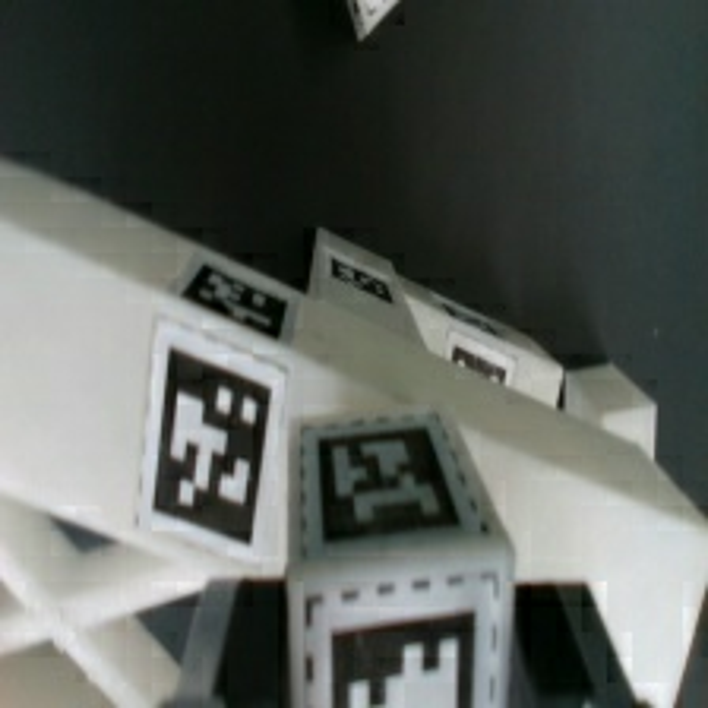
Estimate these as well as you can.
[request] How far off is the spot at (86, 402) from whoever took this picture? Use centimetres.
[reply] 11.2 cm
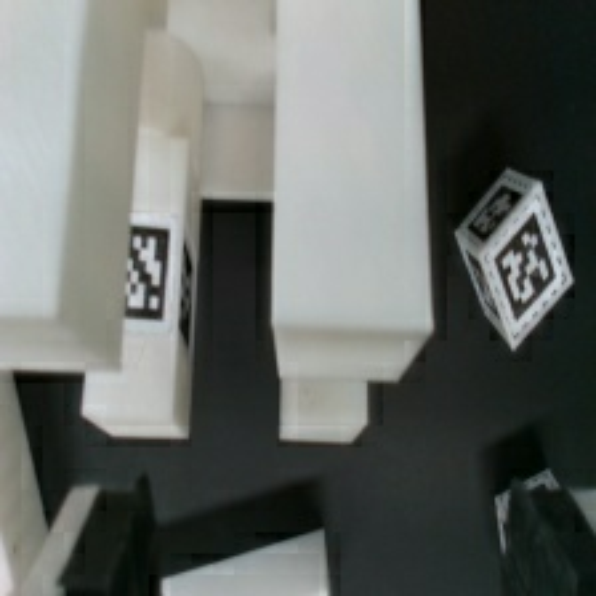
[request] How far off is the spot at (179, 429) from whoever took this picture? Use centimetres.
[reply] 15.4 cm
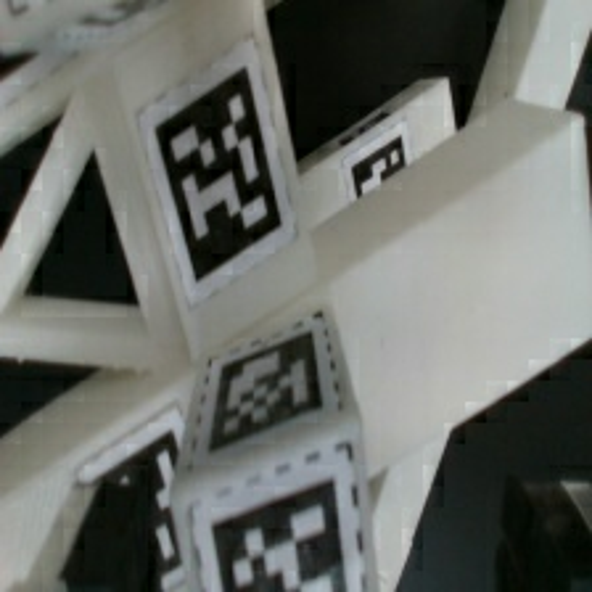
[request] How far off is the spot at (178, 91) from whoever took this picture? Use centimetres.
[reply] 8.7 cm
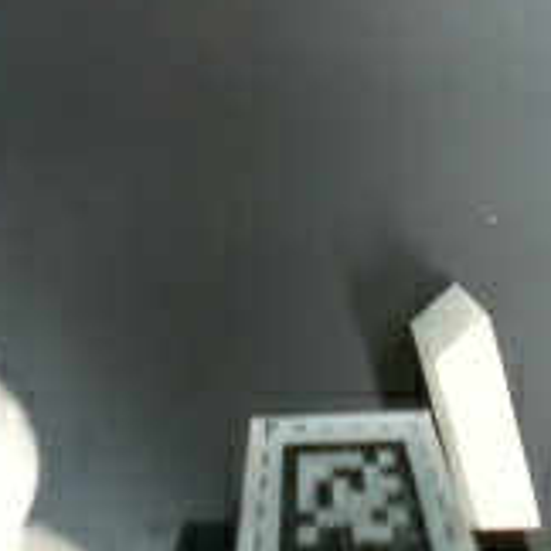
[request] How far off is the spot at (90, 171) from whoever took this picture? Use centimetres.
[reply] 20.0 cm
